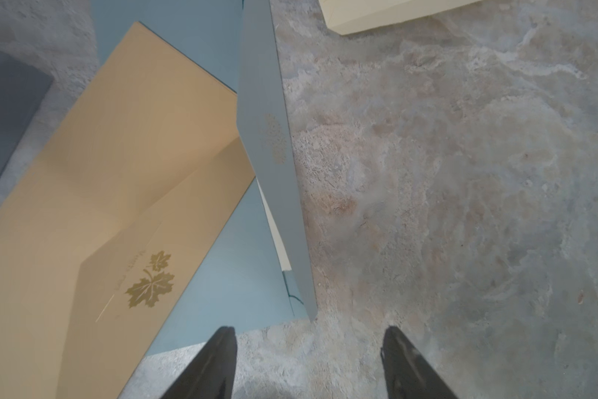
Q: How far away is the pale blue envelope at (173, 8) from the hand's fingertips, in cm? Digits only.
A: 20.3
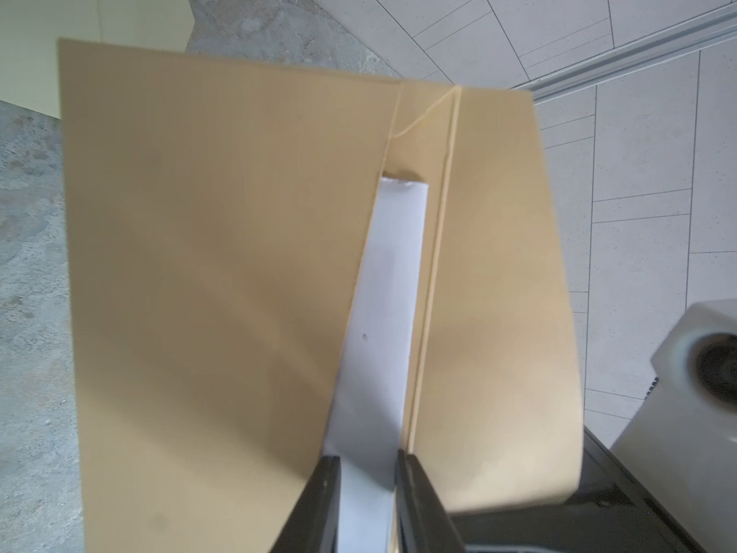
Q: How far away is the white letter paper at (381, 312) from the hand's fingertips, in cm? Digits only.
A: 4.6
